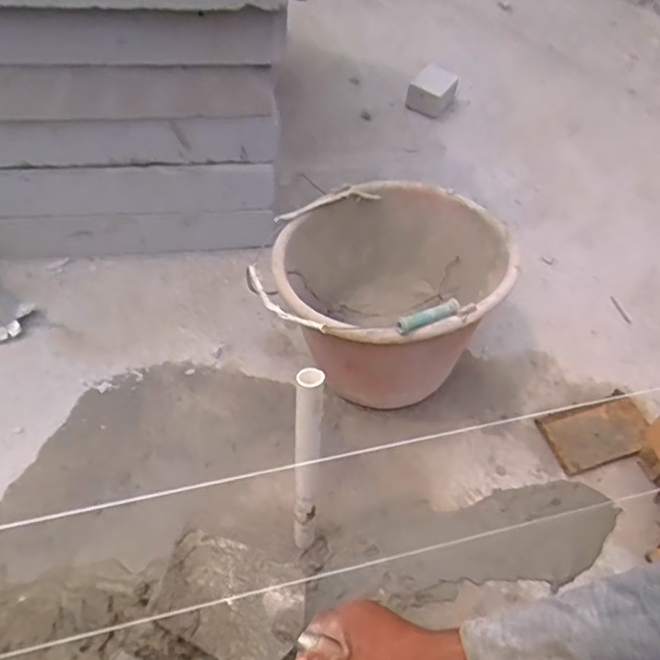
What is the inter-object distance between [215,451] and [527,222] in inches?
28.10

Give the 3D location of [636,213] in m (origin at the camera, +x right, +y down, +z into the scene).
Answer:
(0.546, -0.207, 1.082)

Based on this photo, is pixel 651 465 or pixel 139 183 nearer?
pixel 651 465

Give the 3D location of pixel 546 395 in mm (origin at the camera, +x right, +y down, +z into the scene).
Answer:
(312, 94, 868)

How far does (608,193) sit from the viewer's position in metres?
1.116

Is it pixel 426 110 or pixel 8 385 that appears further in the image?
pixel 426 110

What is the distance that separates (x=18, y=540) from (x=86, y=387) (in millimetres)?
214

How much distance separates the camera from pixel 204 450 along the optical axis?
0.782 meters

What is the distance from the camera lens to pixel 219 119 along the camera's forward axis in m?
0.840

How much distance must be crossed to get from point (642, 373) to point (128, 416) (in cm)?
74.9

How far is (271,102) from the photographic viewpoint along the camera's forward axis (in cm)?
83.8

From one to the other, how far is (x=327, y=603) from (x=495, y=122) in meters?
1.070

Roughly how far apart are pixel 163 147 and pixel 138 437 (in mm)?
396

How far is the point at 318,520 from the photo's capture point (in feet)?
2.393

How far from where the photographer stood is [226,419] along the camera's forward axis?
2.665ft

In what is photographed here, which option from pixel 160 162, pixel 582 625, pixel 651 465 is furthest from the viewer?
pixel 160 162

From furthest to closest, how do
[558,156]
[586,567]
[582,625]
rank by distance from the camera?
[558,156]
[586,567]
[582,625]

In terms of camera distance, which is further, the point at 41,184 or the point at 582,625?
the point at 41,184

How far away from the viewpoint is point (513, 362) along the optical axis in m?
0.909

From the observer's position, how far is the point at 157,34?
2.386 ft

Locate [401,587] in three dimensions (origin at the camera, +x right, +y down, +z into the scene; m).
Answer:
(0.081, 0.293, 0.684)

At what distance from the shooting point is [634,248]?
1.071 meters

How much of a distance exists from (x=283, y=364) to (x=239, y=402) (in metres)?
0.087
